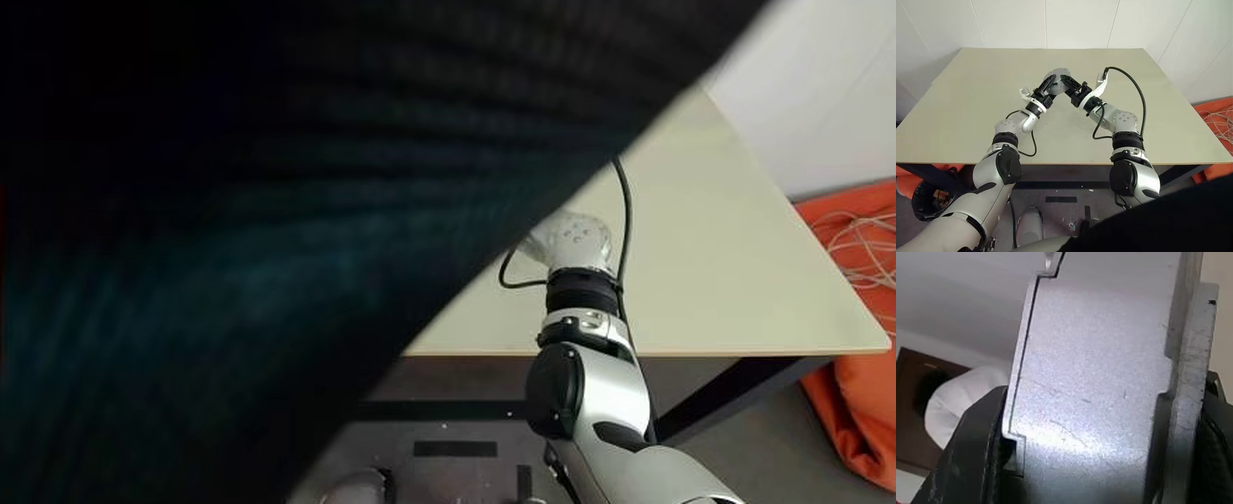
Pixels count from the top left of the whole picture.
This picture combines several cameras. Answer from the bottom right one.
10 cm — is the thinner stepped disc at (x=1198, y=344) closer than that to the camera?
yes

What's the camera depth reading for the silver-looking housing at (x=1103, y=406)? Roughly is fine.
8 cm

Report the depth value at the spot at pixel (x=1198, y=378). Roughly is fine.
8 cm

From the thinner stepped disc at (x=1198, y=344), how far is the silver-looking housing at (x=1103, y=406)? Roughly is fine.
2 cm

What's the distance from my viewpoint to the spot at pixel (x=1057, y=455)? Roughly is fine.
8 cm

